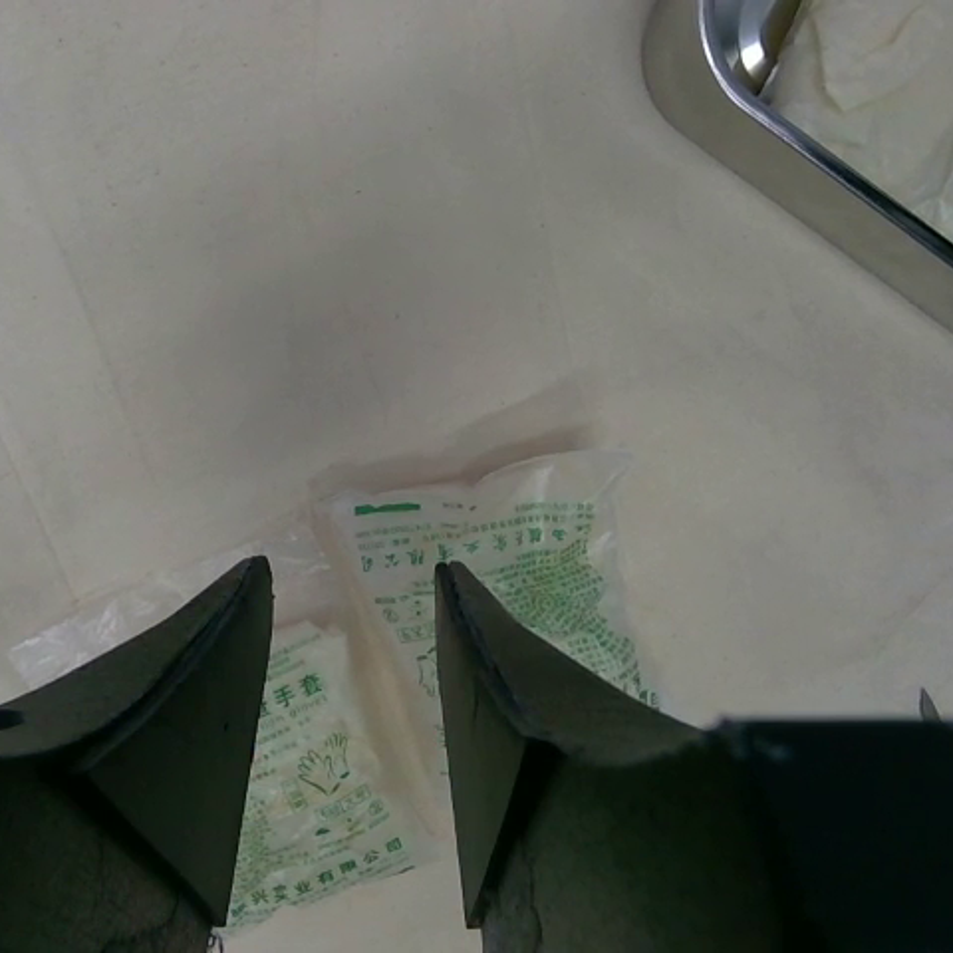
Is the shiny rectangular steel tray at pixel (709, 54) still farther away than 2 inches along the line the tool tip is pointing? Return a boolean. true
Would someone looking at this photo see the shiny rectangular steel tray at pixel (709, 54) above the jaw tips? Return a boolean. True.
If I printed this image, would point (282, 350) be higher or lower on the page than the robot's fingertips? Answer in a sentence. In the image, point (282, 350) appears higher than the robot's fingertips.
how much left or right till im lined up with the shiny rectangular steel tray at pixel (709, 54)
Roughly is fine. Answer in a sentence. To line the gripper up with the shiny rectangular steel tray at pixel (709, 54), it needs to move 9 centimeters to the right.
